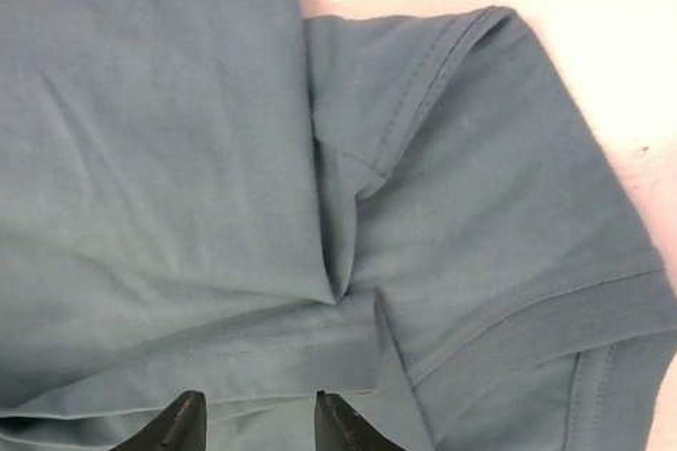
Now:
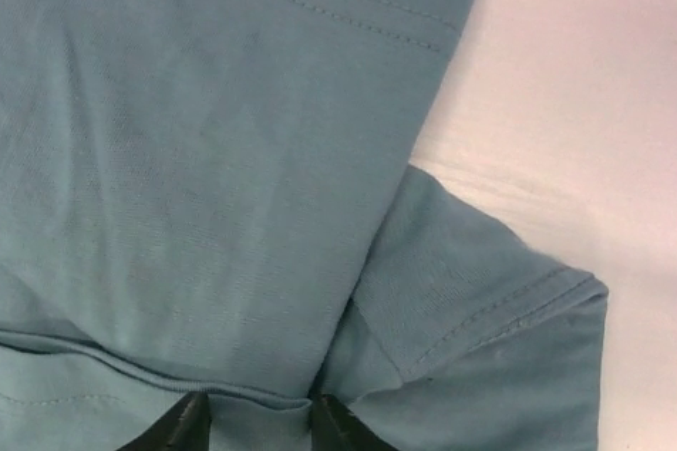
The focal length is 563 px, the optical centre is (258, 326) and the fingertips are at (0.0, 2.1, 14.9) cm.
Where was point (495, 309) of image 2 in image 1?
[418, 75]
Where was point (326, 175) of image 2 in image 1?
[249, 60]
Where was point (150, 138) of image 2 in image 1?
[121, 108]
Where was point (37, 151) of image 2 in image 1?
[55, 156]
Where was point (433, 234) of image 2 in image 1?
[344, 51]
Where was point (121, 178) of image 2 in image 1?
[115, 144]
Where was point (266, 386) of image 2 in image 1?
[289, 240]
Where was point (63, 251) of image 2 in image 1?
[101, 215]
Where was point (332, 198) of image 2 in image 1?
[261, 73]
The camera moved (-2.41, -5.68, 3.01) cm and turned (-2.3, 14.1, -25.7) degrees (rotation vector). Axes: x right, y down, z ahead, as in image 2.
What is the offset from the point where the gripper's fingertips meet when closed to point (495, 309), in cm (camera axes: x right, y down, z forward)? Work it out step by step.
In image 1: (418, 75)
Lens distortion: small
Without the rotation = (418, 75) rotated by (2.3, -14.1, 25.7) degrees = (374, 125)
Parallax in y = 125 − 309 = -184 px
Pixels from centre = 125 − 326 = -201 px
Depth = (focal length × move down − pixels from centre × move ahead) / parallax = (563 × (-5.68) − (-201) × 3.01) / (-184) = (-3197.84 − (-605.01)) / (-184) = -2592.83 / (-184) = 14.1 cm
Right of the camera = (x − centre x) × depth / focal length = (495 − 258) × 14.1 / 563 = 5.9 cm
Down from the camera = (y − centre y) × depth / focal length = (309 − 326) × 14.1 / 563 = -0.4 cm
From the fingertips = (right, down, depth) − fingertips = (5.9, -0.4, 14.1) − (0.0, 2.1, 14.9) = (5.9, -2.5, -0.8) cm
Would the fingertips close on that exact spot? no
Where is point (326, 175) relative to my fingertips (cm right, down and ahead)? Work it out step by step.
In image 1: (249, 60)
Lens distortion: small
Without the rotation = (249, 60) rotated by (2.3, -14.1, 25.7) degrees = (237, 22)
Parallax in y = 22 − 175 = -153 px
Pixels from centre = 22 − 326 = -304 px
Depth = (focal length × move down − pixels from centre × move ahead) / parallax = (563 × (-5.68) − (-304) × 3.01) / (-153) = (-3197.84 − (-915.04)) / (-153) = -2282.8 / (-153) = 14.9 cm
Right of the camera = (x − centre x) × depth / focal length = (326 − 258) × 14.9 / 563 = 1.8 cm
Down from the camera = (y − centre y) × depth / focal length = (175 − 326) × 14.9 / 563 = -4.0 cm
From the fingertips = (right, down, depth) − fingertips = (1.8, -4.0, 14.9) − (0.0, 2.1, 14.9) = (1.8, -6.1, 0.0) cm
Would the fingertips close on that exact spot? no
